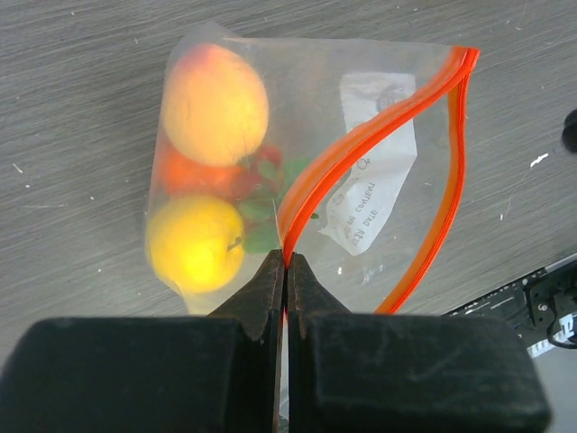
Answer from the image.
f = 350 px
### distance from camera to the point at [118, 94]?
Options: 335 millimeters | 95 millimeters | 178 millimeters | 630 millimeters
335 millimeters

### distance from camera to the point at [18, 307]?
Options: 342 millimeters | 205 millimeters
342 millimeters

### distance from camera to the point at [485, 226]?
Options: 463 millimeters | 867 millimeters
463 millimeters

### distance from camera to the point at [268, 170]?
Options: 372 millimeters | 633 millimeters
372 millimeters

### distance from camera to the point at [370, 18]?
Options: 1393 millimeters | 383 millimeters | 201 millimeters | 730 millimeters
383 millimeters

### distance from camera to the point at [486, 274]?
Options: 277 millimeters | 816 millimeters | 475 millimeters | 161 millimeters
475 millimeters

